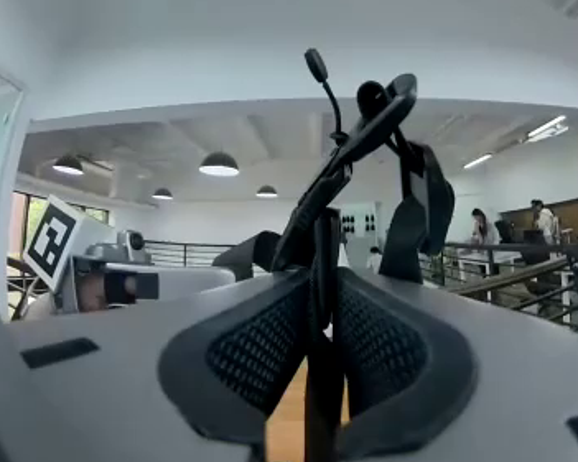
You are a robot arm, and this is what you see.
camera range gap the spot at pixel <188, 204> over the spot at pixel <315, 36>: 4.97m.
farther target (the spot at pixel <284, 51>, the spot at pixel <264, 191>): The spot at pixel <264, 191>.
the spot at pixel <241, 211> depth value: 6.25m.
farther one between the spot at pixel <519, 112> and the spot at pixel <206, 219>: The spot at pixel <206, 219>.
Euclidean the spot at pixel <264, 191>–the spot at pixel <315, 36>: 4.63m.
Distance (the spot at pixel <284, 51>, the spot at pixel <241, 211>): 5.07m.
